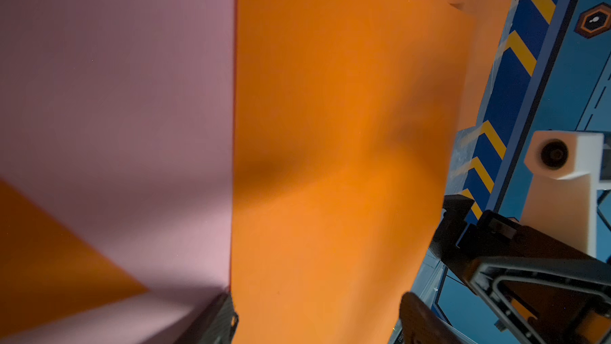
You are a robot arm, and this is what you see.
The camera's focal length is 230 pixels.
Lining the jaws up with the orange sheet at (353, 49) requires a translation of 1.5 cm right and 9.0 cm up.
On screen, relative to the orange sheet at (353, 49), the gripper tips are lower.
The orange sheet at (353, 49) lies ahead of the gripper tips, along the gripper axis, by 4.9 cm.
